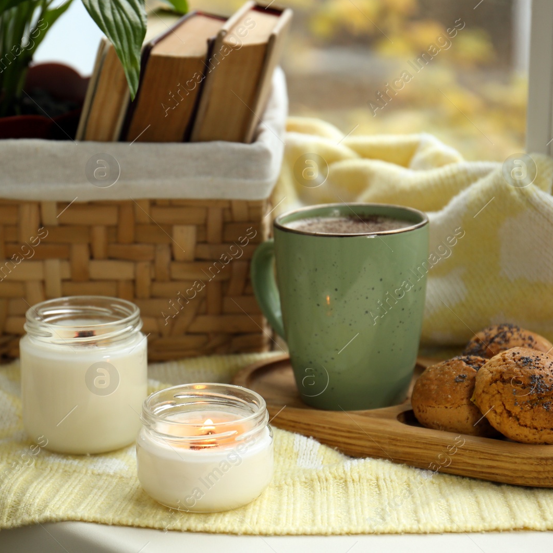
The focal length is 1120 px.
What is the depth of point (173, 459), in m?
0.56
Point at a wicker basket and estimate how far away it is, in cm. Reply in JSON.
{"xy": [94, 261], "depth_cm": 70.5}
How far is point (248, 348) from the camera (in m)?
0.73
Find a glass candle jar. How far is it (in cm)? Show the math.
Position in the image: (83, 373)
Edge pixels: (81, 453), (84, 296)
Size in the image = √((84 - 81)² + (453 - 296)²) = 157 px
Physical size ≈ 8.6 cm
Depth = focal length · physical size / size in the image = 1120 · 8.6 / 157 = 61.4 cm
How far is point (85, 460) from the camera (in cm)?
61.6
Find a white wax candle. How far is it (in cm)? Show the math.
Position in the image: (206, 464)
Edge pixels: (138, 469), (273, 457)
Size in the image = √((273 - 138)² + (469 - 457)²) = 136 px
Physical size ≈ 6.8 cm
Depth = focal length · physical size / size in the image = 1120 · 6.8 / 136 = 56.0 cm
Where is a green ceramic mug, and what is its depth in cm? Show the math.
Position in the image: (347, 304)
Edge pixels: (335, 204), (359, 409)
Size in the image = √((359 - 335)² + (409 - 204)²) = 206 px
Physical size ≈ 11.7 cm
Depth = focal length · physical size / size in the image = 1120 · 11.7 / 206 = 63.6 cm
